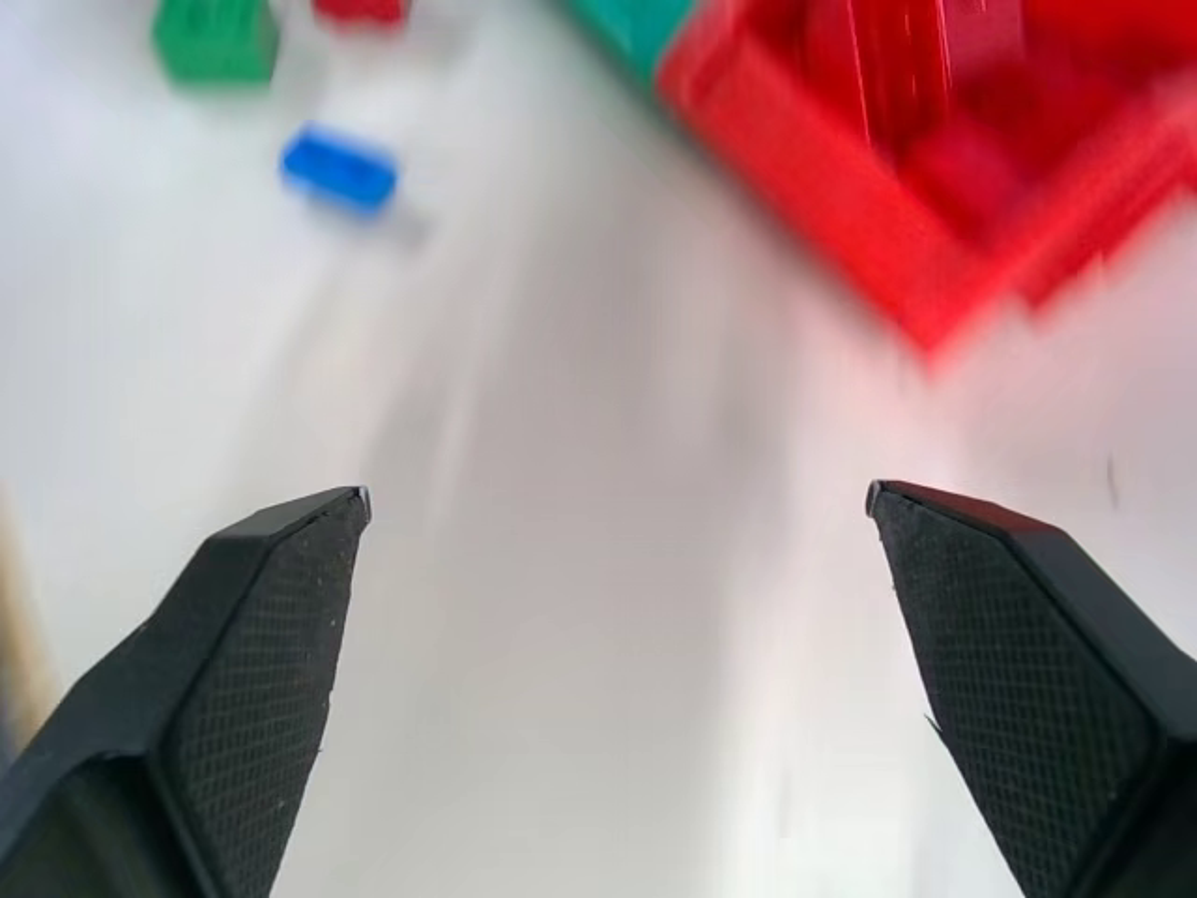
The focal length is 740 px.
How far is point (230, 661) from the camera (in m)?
0.064
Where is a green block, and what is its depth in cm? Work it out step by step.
Location: (214, 42)
Endpoints: (156, 43), (277, 43)
Size in pixels = 277 - 156 = 121 px
Physical size: about 3.6 cm
Distance = focal length * physical size / size in pixels = 740 * 3.6 / 121 = 22.0 cm
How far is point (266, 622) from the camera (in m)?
0.070
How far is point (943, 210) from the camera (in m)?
0.185
